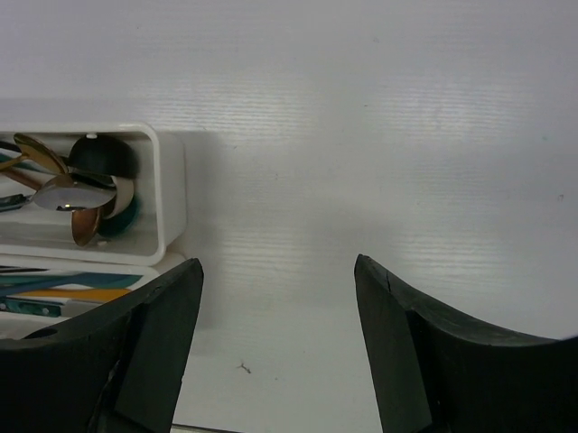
[INFO] the gold spoon seen at x=32, y=149 left/right from fingers: Left 18.0 cm.
